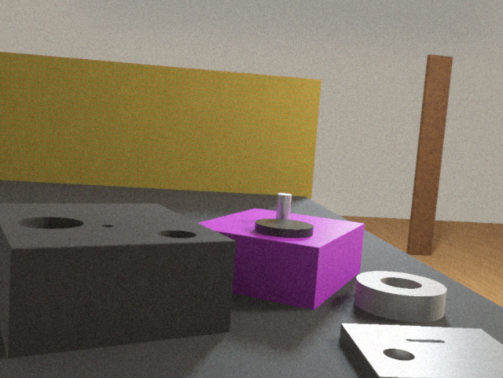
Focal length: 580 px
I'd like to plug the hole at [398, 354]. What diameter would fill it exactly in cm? around 1.8 centimetres
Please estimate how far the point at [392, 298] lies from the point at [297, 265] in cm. around 7.2 centimetres
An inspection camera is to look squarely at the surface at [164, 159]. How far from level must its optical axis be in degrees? around 0°
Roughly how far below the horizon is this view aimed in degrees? around 7°
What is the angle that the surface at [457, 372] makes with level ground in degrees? around 0°
